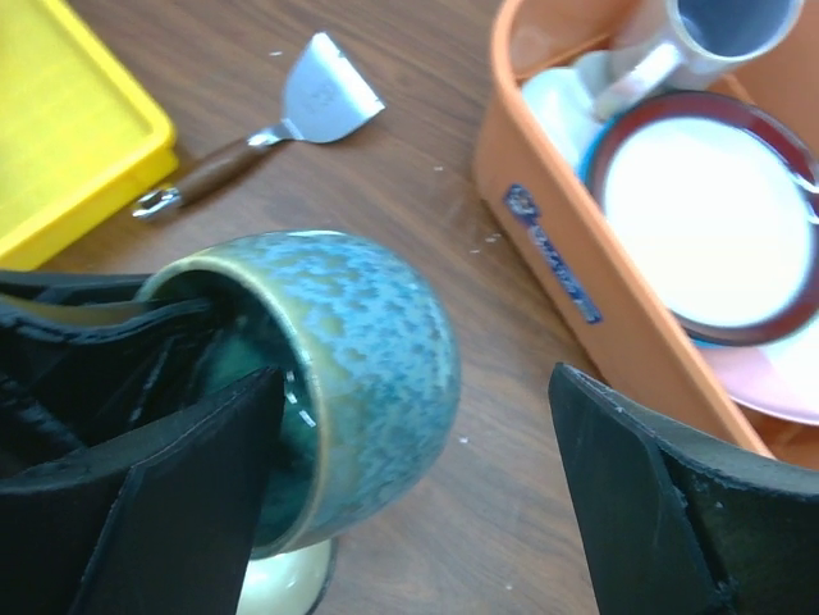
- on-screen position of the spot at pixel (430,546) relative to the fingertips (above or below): Below
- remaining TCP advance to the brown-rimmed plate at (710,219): 220 mm
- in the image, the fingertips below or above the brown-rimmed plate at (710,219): Below
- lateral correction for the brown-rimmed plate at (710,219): Right
